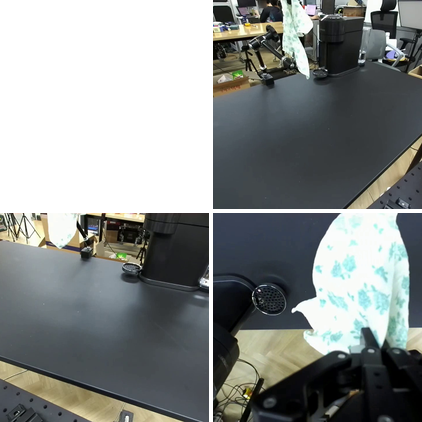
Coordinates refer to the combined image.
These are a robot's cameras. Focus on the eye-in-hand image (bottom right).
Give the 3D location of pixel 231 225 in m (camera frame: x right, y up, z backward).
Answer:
(-0.195, 0.210, -0.505)

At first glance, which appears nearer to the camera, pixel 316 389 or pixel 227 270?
pixel 316 389

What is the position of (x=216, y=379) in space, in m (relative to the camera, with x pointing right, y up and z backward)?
(-0.171, -0.105, -0.377)

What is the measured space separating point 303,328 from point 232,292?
21.7 cm

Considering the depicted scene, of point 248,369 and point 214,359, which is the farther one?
point 248,369

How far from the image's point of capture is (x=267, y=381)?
2.024 meters

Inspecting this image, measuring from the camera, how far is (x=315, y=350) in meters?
1.718

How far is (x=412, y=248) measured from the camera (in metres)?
0.472

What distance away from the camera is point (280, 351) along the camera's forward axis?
5.820 ft

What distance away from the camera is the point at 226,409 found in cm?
235.1

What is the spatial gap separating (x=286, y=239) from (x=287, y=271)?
7.9 cm

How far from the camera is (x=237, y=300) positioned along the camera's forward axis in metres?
0.548

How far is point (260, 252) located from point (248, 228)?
59 millimetres

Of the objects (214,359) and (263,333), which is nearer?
(214,359)

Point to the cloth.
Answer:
(361,276)

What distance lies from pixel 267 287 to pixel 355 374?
0.464m

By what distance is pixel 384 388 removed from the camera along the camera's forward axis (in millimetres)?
86

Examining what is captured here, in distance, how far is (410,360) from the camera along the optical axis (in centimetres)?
11.3
